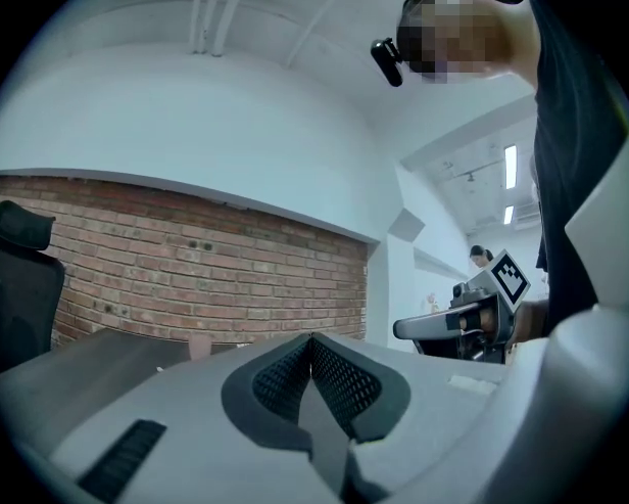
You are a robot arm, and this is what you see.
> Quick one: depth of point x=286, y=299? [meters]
0.793 meters
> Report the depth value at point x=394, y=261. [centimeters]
103.4 centimeters
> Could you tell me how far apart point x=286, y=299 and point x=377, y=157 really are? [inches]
50.9 inches
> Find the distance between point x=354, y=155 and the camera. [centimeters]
107.0 centimeters
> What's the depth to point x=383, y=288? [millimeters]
1011 millimeters
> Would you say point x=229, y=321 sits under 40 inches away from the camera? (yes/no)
Yes
